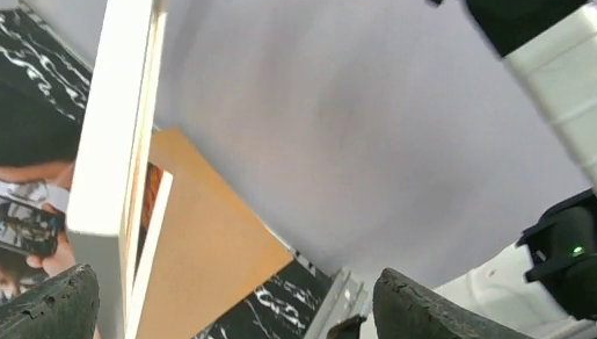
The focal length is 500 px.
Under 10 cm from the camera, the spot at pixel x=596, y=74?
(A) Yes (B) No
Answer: B
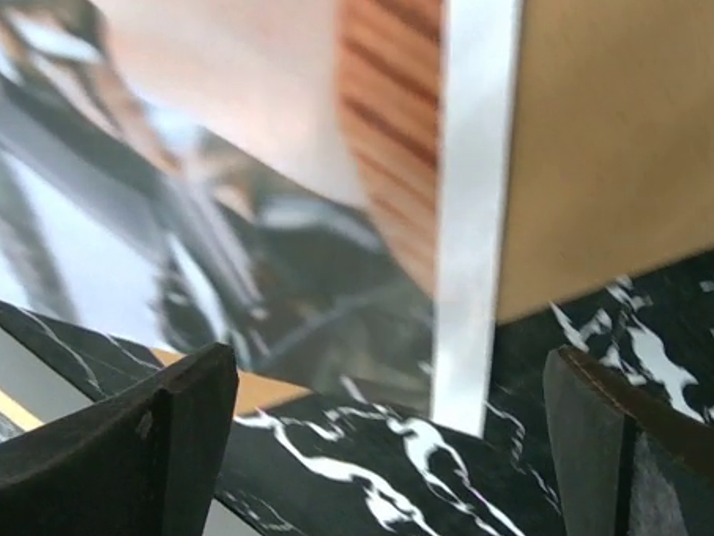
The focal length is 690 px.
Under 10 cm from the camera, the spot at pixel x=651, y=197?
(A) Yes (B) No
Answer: B
